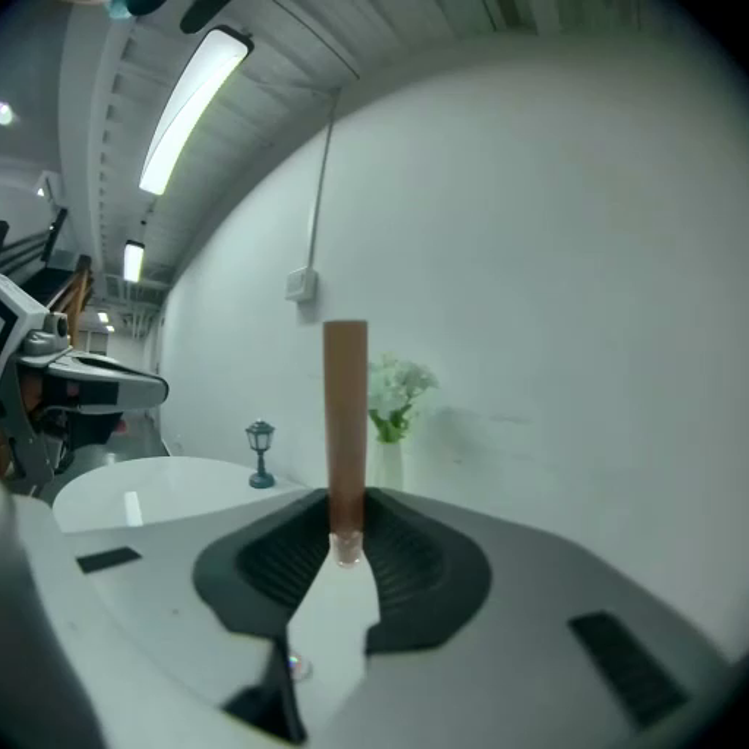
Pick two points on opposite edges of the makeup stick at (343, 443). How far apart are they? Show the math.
Physical span ≈ 1.7 cm
Endpoints: (326, 443), (366, 443)
Span in the image = 366 − 326 = 40 px
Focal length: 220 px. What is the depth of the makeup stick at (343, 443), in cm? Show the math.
Distance from the camera = focal length × physical span ÷ span in the image = 220 × 1.7 ÷ 40 = 9.3 cm
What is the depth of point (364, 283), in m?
0.492
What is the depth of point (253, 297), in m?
0.826
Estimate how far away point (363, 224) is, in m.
0.504
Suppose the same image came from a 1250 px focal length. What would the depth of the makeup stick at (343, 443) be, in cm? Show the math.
Distance from the camera = focal length × physical span ÷ span in the image = 1250 × 1.7 ÷ 40 = 53.1 cm
